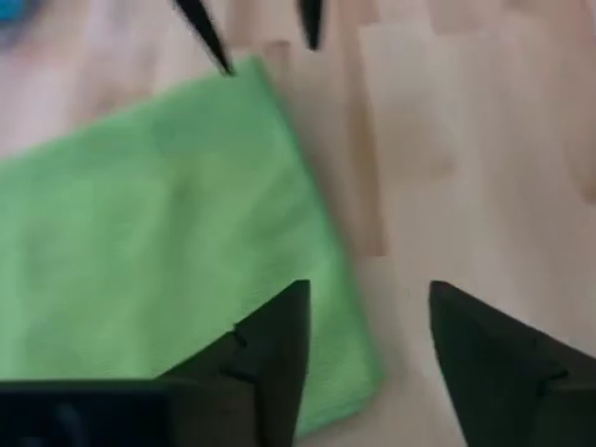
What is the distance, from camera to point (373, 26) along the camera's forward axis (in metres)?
0.245

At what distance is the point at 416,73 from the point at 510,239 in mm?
109

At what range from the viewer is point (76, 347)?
189 millimetres

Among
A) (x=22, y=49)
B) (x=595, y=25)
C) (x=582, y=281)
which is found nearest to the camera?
(x=582, y=281)

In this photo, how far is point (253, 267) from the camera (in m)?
0.188

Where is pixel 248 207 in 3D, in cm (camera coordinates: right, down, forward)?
(-2.4, -0.8, 20.4)

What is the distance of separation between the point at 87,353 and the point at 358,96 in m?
0.184

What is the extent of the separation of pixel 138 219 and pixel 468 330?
0.600ft

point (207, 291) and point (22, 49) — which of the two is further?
point (22, 49)

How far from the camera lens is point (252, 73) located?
249mm

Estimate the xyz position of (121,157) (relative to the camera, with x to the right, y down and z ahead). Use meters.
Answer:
(-0.101, -0.038, 0.240)

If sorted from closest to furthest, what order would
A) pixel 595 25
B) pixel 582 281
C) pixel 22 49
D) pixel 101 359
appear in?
pixel 582 281, pixel 101 359, pixel 595 25, pixel 22 49

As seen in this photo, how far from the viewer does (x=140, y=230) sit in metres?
0.212

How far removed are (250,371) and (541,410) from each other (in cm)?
4.3

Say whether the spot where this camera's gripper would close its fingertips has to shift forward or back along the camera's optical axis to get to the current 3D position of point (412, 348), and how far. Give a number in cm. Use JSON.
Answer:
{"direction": "forward", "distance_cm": 4.7}

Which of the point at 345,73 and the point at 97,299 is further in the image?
the point at 345,73

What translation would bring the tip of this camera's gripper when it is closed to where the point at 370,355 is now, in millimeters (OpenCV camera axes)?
(9, 33, 49)

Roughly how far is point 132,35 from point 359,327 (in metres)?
0.262

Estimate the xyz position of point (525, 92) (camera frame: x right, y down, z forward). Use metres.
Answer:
(0.118, -0.068, 0.198)

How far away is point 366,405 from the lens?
0.490 feet

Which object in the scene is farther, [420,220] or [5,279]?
[5,279]

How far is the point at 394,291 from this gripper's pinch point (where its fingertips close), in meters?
0.063

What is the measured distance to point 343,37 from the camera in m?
0.247

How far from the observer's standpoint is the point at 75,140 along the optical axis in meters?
0.255

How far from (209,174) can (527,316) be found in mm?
166

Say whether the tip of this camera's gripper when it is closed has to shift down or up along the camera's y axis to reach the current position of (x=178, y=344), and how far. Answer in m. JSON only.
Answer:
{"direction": "down", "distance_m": 0.033}

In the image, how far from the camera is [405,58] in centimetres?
22.7
